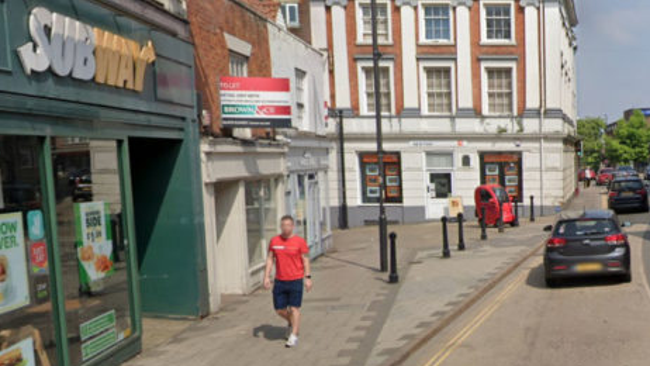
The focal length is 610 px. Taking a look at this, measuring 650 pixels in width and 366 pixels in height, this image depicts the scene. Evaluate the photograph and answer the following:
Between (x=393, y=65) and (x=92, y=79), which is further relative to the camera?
(x=393, y=65)

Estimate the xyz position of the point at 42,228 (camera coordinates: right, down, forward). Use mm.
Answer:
(-2931, 490, 7128)

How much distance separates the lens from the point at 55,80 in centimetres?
726

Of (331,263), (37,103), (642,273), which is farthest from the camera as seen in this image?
(331,263)

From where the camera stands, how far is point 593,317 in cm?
942

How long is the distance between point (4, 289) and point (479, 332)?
242 inches

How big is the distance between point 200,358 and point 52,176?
3.12m

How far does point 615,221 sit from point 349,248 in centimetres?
970

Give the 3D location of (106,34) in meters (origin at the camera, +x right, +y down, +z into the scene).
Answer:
(-2.67, -1.87, 8.28)

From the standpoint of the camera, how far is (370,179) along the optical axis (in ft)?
95.7

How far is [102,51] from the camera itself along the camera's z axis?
8.17 metres

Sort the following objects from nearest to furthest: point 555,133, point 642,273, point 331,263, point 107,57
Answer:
point 107,57 → point 642,273 → point 331,263 → point 555,133

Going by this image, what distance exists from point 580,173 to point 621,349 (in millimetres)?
46813

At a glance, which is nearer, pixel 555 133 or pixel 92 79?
pixel 92 79

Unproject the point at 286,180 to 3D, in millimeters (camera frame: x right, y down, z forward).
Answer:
(-880, -52, 15694)

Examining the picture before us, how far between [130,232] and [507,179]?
2198 centimetres

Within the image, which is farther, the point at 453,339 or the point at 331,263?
the point at 331,263

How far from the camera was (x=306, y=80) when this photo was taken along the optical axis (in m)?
18.0

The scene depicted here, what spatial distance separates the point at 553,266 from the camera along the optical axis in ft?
38.4

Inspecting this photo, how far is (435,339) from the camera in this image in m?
8.99

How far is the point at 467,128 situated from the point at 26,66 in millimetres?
23458

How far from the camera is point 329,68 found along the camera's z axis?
29.7m

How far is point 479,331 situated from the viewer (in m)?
9.24
